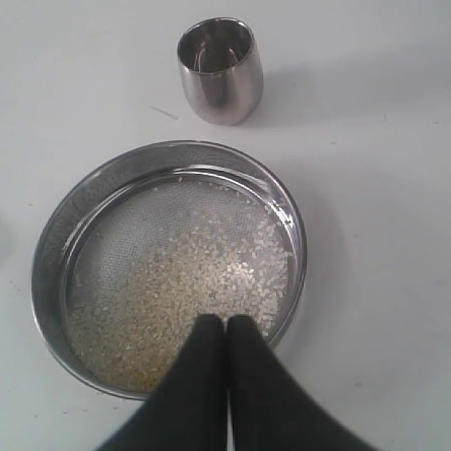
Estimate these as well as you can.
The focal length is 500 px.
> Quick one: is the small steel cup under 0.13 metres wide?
Yes.
